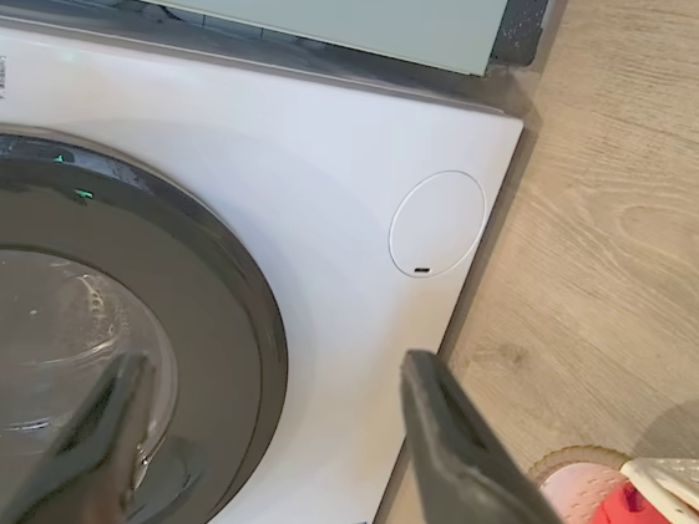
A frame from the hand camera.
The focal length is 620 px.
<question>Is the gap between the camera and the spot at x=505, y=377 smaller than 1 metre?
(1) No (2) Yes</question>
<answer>(2) Yes</answer>
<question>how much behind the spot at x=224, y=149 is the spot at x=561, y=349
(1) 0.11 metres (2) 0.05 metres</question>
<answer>(1) 0.11 metres</answer>
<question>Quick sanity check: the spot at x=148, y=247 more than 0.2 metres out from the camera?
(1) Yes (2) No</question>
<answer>(1) Yes</answer>
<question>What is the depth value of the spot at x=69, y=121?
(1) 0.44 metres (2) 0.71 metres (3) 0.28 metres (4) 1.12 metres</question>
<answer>(1) 0.44 metres</answer>
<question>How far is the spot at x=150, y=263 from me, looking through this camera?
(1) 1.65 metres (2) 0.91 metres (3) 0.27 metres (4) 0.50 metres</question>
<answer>(4) 0.50 metres</answer>
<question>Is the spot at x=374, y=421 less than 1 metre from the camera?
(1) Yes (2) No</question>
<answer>(1) Yes</answer>
